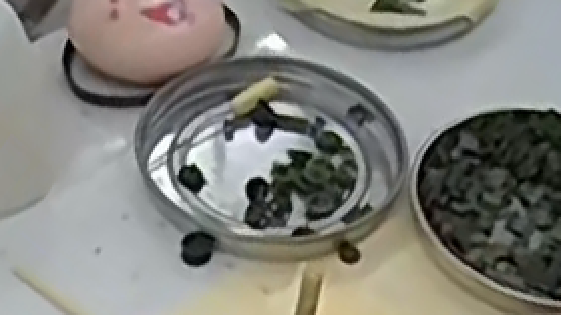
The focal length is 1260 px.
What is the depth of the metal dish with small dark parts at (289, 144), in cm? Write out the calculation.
Edge pixels: (134, 153), (409, 155)
Physical span ≈ 8.3 cm
Apparent span = √((409 - 134)² + (155 - 153)²) = 275 px
Distance from the camera = focal length × physical span / apparent span = 1260 × 8.3 / 275 = 38.0 cm
